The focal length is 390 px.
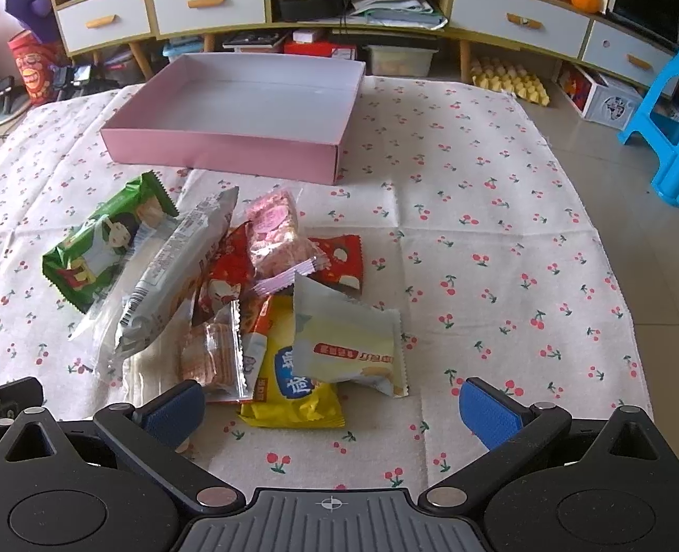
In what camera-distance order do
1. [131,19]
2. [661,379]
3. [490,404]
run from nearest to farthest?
[490,404] < [661,379] < [131,19]

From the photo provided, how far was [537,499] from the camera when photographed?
0.051 metres

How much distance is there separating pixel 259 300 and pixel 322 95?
0.325m

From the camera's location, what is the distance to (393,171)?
0.366m

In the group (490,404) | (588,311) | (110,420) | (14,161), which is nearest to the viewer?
(110,420)

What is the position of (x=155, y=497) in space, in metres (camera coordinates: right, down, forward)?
(-0.030, 0.036, 0.051)

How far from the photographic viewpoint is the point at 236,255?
0.256 meters

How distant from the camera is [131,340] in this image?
0.195 m

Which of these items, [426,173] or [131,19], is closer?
[426,173]

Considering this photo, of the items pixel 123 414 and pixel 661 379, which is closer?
pixel 123 414

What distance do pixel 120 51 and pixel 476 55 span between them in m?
1.271

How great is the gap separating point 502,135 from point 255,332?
1.186 ft

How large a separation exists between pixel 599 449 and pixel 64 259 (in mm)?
298

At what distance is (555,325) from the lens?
0.874 ft

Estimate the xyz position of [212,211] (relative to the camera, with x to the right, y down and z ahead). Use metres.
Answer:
(-0.084, -0.043, 0.249)

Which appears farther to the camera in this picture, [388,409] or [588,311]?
[588,311]

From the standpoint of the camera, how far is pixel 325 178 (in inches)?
13.63

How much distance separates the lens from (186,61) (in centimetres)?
44.6

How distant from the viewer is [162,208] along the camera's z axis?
29.3 centimetres

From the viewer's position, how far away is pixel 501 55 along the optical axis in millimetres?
1216

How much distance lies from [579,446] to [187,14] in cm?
133.3

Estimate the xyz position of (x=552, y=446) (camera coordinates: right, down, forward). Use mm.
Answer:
(48, 37, 72)

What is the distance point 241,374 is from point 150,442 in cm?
12.9
